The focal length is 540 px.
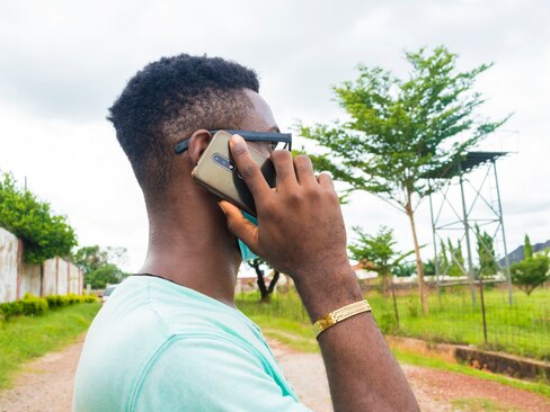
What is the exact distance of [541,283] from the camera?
2563cm

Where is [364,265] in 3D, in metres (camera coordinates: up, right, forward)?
(-1.97, 2.98, 18.11)

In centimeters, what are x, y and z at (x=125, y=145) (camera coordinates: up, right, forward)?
(16, -41, 147)

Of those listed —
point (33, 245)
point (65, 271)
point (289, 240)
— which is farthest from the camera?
point (65, 271)

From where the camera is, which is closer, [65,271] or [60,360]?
[60,360]

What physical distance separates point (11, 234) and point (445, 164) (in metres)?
16.1

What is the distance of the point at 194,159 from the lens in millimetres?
1317

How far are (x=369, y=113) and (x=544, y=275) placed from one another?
45.9 ft

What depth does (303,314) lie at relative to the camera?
59.2 ft

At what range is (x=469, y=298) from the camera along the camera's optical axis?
58.9 ft

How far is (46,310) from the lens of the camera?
2089cm

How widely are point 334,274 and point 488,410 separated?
232 inches

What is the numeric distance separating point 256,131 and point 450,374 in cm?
793

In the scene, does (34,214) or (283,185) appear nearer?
(283,185)

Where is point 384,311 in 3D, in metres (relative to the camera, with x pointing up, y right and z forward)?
(-3.00, 3.13, 15.51)

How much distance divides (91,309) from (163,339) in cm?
2823

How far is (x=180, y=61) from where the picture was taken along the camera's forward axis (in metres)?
1.48

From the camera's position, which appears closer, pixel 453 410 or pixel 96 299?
pixel 453 410

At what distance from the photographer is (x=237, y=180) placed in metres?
1.28

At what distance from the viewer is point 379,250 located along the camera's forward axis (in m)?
17.4

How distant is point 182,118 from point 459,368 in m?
8.73

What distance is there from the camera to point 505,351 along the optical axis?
927 centimetres

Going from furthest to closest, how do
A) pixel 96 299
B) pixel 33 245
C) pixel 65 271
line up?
1. pixel 96 299
2. pixel 65 271
3. pixel 33 245
